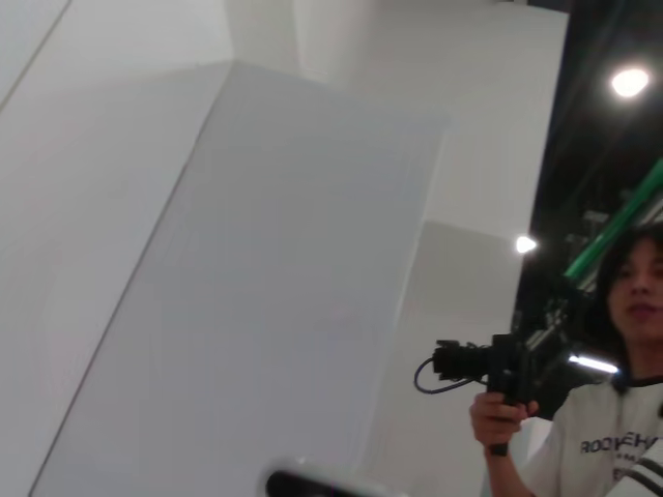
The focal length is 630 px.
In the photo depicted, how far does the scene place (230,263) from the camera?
0.943m

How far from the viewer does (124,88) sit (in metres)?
0.785

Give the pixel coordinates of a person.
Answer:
[611, 414]

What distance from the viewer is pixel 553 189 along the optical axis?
4.971 metres

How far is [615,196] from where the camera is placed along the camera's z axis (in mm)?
4741

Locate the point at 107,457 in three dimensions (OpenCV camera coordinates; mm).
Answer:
(-275, 261, 807)

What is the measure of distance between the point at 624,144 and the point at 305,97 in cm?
385.7

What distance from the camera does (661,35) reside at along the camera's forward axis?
11.899 ft

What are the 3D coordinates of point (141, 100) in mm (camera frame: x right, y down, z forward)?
(-240, -197, 831)

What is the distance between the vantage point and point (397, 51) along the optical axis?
8.555 feet

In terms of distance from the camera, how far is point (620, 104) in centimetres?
409.7

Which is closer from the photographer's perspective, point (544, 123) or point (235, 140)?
point (235, 140)

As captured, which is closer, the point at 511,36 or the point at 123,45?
the point at 123,45

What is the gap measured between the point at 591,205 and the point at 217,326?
4652 mm

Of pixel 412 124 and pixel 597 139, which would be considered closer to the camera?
pixel 412 124

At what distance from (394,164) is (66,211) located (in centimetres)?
53.9

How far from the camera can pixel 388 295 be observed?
941mm

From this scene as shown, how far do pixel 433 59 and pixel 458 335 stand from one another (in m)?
1.222
